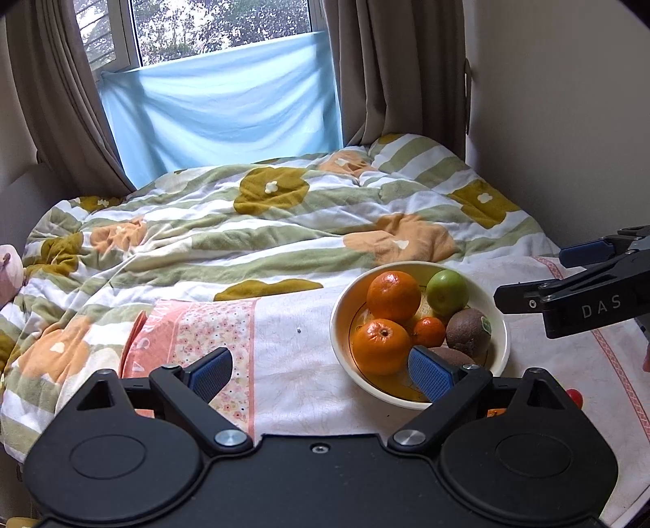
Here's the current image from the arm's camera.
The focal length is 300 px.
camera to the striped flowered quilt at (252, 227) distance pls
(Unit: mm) 835 millimetres
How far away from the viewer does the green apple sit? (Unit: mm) 316 millimetres
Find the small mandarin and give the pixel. (429, 331)
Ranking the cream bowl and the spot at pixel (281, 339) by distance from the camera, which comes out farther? the spot at pixel (281, 339)
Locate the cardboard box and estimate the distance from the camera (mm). not in the image
